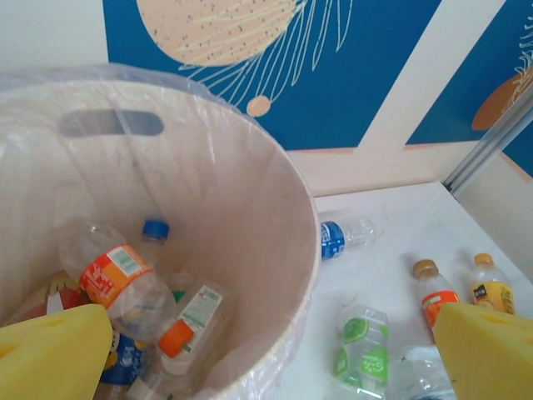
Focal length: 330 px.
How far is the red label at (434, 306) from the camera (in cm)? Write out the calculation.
Actual size ≈ 5.6 cm
Opposite edges: (426, 315), (450, 291)
Apparent size = √((450 − 426)² + (315 − 291)²) = 34 px
Depth = focal length × actual size ÷ apparent size = 330 × 5.6 ÷ 34 = 54.4 cm
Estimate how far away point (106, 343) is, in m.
0.094
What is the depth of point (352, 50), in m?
0.450
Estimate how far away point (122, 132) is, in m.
0.308
